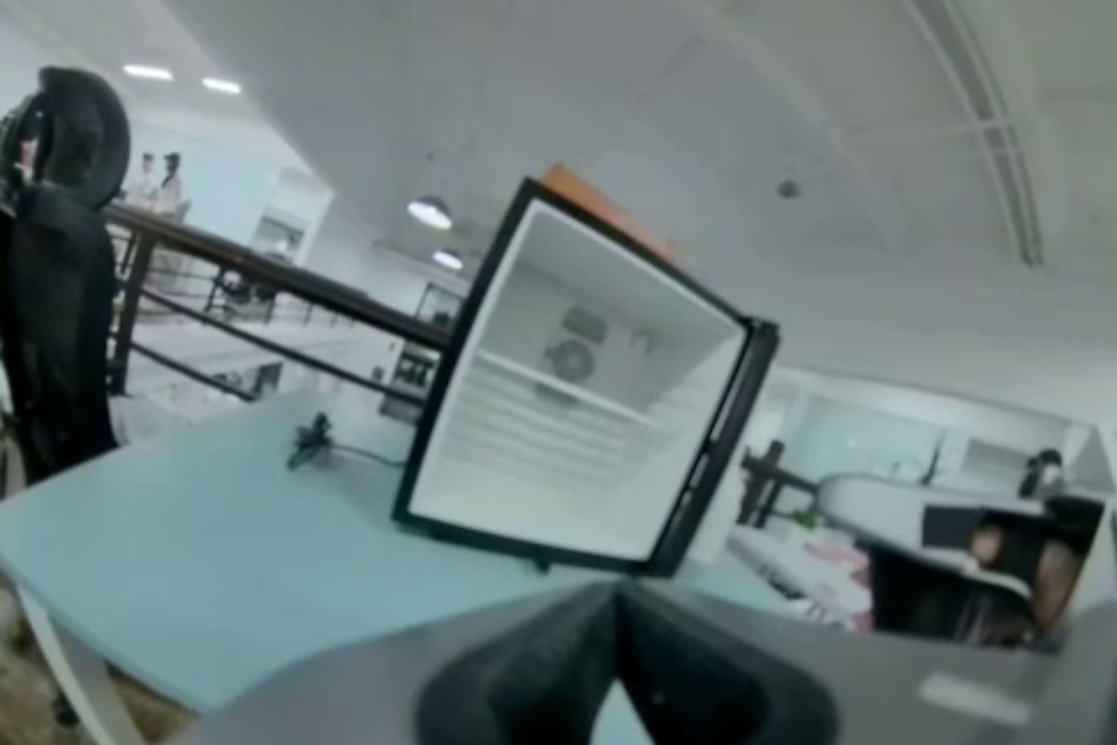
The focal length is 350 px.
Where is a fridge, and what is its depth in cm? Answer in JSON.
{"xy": [595, 392], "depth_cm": 66.5}
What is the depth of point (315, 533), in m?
0.319
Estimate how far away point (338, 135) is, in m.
2.748
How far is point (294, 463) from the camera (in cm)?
39.8
